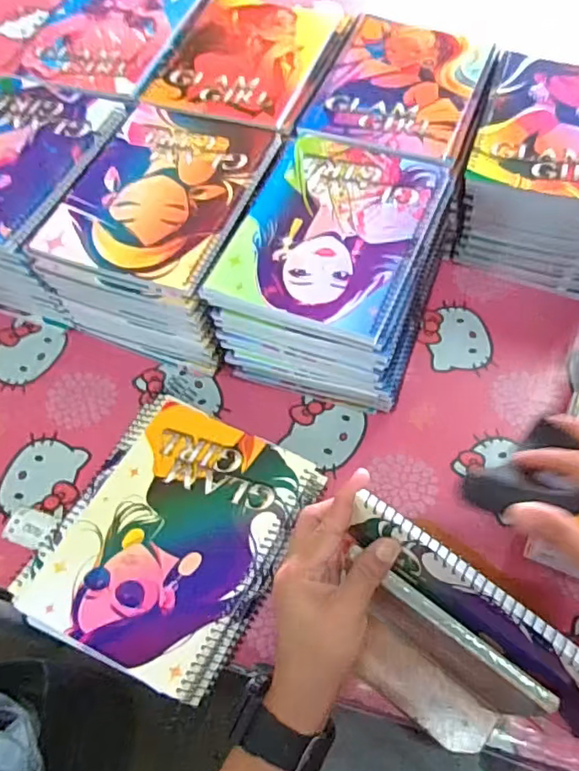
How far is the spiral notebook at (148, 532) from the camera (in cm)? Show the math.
Edge pixels: (228, 424), (96, 662)
Physical size: about 21.4 cm
Size in pixels = sqrt((228 - 96)^2 + (662 - 424)^2) = 272 px
Focal length: about 550 px
Distance = focal length * physical size / size in pixels = 550 * 21.4 / 272 = 43.3 cm
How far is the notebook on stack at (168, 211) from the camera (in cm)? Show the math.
Edge pixels: (27, 251), (280, 137)
Physical size: about 24.7 cm
Size in pixels = sqrt((280 - 27)^2 + (251 - 137)^2) = 277 px
Distance = focal length * physical size / size in pixels = 550 * 24.7 / 277 = 49.0 cm
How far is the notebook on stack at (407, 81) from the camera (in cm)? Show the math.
Edge pixels: (327, 71), (476, 106)
Physical size: about 15.2 cm
Size in pixels = sqrt((476 - 327)^2 + (106 - 71)^2) = 153 px
Distance = focal length * physical size / size in pixels = 550 * 15.2 / 153 = 54.6 cm
